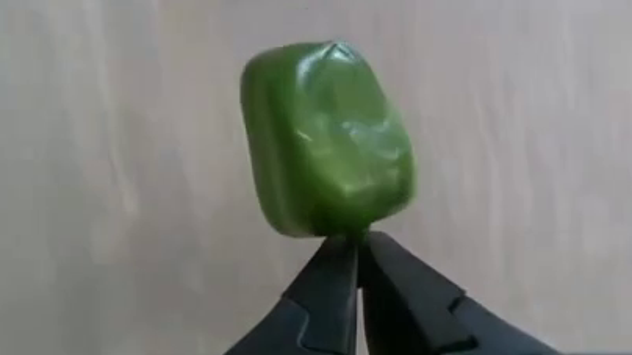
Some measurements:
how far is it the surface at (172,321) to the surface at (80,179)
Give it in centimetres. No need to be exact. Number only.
5
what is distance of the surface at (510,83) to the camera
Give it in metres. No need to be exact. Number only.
0.15
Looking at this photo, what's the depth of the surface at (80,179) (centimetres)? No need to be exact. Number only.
14
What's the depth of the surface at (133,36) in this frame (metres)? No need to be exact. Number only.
0.14
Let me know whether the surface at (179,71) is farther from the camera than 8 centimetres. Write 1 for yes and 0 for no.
1
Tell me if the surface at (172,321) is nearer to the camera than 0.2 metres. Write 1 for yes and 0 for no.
1
